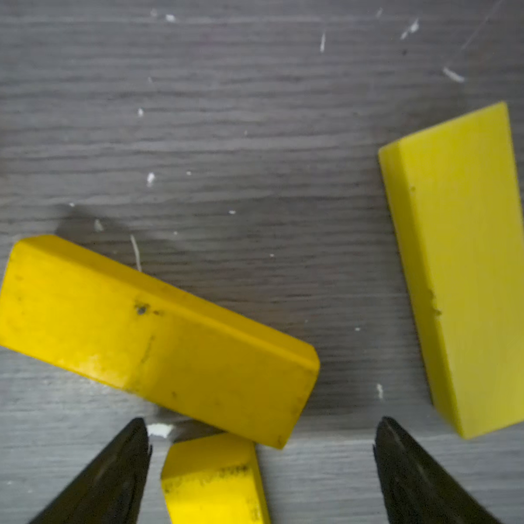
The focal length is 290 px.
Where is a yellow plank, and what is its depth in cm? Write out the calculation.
Pixel: (447, 168)
Opposite edges: (441, 124), (507, 425)
Span in the image = sqrt((507 - 441)^2 + (425 - 124)^2) = 308 px
True span: about 8.7 cm
Depth = focal length * true span / span in the image = 290 * 8.7 / 308 = 8.2 cm
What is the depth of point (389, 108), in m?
0.087
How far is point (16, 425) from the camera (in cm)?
10.2
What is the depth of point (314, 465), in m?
0.107
